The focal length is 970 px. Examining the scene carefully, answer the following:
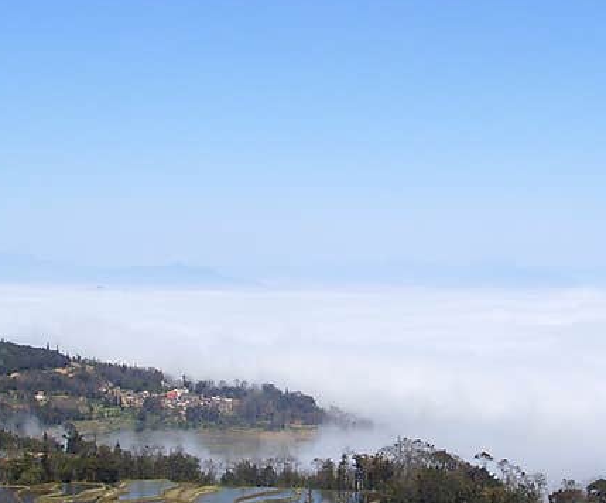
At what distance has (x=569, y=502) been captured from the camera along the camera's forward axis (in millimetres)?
76948

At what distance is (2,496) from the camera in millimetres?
66218

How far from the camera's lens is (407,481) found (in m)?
78.6

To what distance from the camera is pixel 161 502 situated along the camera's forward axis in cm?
7392
